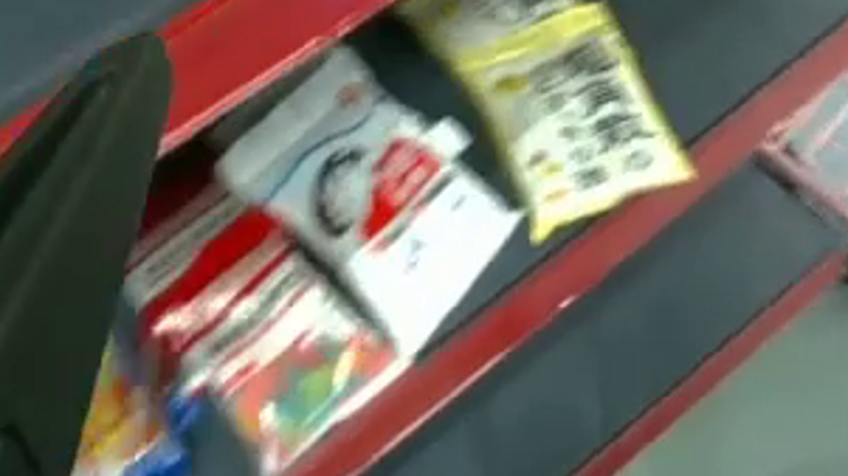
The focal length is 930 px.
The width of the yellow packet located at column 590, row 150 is 13.3 cm.
